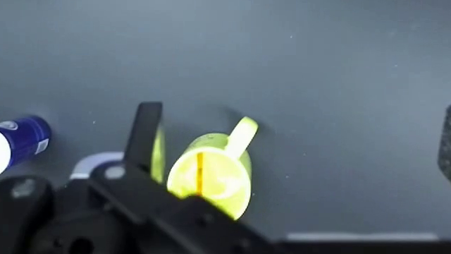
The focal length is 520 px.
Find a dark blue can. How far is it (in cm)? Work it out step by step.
Location: (10, 140)
Endpoints: (0, 122), (14, 164)
Apparent size = sqrt((14 - 0)^2 + (164 - 122)^2) = 44 px
Real size: about 4.9 cm
Distance from the camera = focal length * real size / apparent size = 520 * 4.9 / 44 = 57.9 cm
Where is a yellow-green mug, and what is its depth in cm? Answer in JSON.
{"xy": [210, 174], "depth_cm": 55.5}
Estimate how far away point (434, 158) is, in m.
0.602
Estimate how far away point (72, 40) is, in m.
0.642
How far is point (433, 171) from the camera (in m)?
0.603
